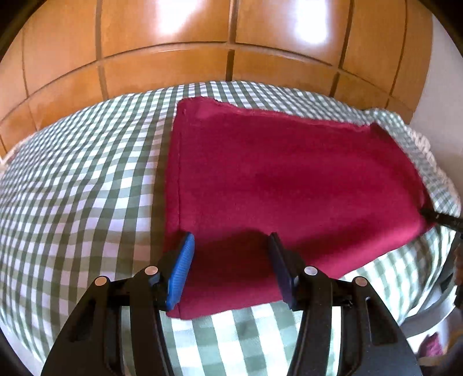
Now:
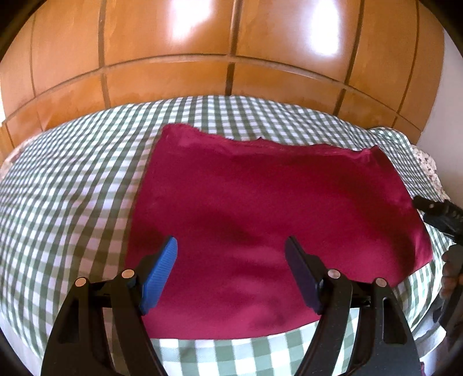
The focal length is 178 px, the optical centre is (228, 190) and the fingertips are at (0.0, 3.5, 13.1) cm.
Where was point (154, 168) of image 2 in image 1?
[178, 140]
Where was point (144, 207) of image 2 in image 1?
[175, 179]
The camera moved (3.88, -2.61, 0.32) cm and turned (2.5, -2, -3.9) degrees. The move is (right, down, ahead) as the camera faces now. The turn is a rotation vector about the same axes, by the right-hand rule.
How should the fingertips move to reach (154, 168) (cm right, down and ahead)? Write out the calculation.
In image 1: (178, 140)
Lens distortion: small
With the camera's turn undone = (178, 140) rotated by (-2.5, 2, 3.9) degrees = (188, 146)
Parallax in x = 188 − 154 = 34 px
Pixels from centre = 188 − 228 = -40 px
Depth = (focal length × move right − pixels from centre × move ahead) / parallax = (178 × 3.88 − (-40) × 0.32) / 34 = (690.64 − (-12.8)) / 34 = 703.44 / 34 = 20.7 cm
Right of the camera ≈ -9.2 cm
Down from the camera ≈ -2.7 cm
Offset = (right, down, depth) − fingertips = (-9.2, -2.7, 20.7) − (0.0, 3.5, 13.1) = (-9.2, -6.2, 7.6) cm
Would closing now pinch that exact spot? no
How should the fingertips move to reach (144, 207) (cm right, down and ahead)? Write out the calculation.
In image 1: (175, 179)
Lens distortion: too large to triangulate
Depth ≈ 17.3 cm
Right of the camera ≈ -8.9 cm
Down from the camera ≈ 1.9 cm
Offset = (right, down, depth) − fingertips = (-8.9, 1.9, 17.3) − (0.0, 3.5, 13.1) = (-8.9, -1.6, 4.2) cm
Would closing now pinch that exact spot? no
